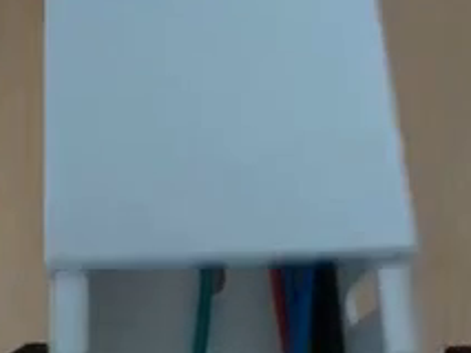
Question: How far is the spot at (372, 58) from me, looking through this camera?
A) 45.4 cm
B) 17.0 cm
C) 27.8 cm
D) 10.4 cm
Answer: D

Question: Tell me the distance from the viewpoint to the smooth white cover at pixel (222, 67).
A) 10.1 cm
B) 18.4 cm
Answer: A

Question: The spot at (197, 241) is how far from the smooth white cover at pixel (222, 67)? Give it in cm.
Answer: 2.6 cm

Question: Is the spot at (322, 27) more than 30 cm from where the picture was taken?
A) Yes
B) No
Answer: B

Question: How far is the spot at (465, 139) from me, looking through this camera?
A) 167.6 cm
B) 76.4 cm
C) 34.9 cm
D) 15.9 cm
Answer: D

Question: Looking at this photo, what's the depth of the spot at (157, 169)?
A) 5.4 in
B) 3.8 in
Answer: B

